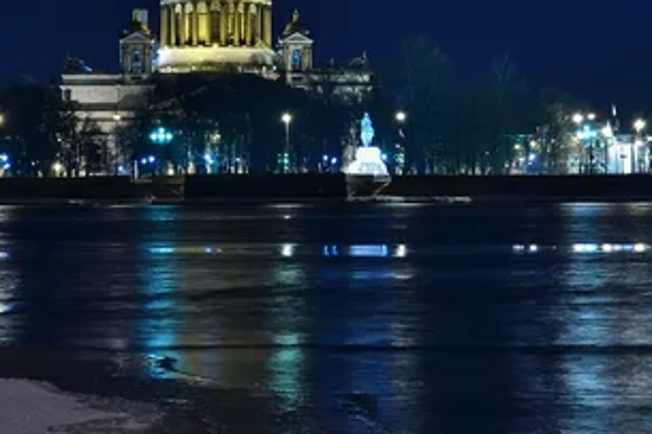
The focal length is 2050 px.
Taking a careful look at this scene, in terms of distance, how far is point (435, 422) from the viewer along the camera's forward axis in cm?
1531

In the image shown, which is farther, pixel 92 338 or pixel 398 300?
pixel 398 300

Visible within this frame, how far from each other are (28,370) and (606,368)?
522 cm

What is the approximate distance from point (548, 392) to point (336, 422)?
262 cm

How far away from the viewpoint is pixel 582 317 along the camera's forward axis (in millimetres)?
24423

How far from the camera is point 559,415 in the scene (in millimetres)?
15558

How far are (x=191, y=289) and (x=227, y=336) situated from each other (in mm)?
7810

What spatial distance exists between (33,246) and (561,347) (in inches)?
1061

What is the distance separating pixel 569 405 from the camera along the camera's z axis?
16.2 metres

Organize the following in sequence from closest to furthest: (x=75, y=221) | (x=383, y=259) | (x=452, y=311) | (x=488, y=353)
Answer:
1. (x=488, y=353)
2. (x=452, y=311)
3. (x=383, y=259)
4. (x=75, y=221)

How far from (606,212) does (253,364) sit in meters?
57.2

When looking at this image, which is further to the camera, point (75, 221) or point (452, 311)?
point (75, 221)

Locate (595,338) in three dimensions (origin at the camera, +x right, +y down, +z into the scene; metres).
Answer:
(2.84, 1.28, 21.57)

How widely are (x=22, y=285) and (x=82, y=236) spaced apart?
72.7ft

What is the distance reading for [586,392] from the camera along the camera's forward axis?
668 inches

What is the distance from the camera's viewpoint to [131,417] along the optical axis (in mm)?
15108

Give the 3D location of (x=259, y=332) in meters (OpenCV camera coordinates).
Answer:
(-0.73, 1.28, 22.75)

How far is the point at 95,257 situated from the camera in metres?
40.7

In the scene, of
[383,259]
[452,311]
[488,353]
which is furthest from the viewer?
[383,259]

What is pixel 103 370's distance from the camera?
61.1ft

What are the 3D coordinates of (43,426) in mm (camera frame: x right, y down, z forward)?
(-1966, 1459, 14377)

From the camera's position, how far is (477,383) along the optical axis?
17732 millimetres

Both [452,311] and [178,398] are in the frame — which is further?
[452,311]
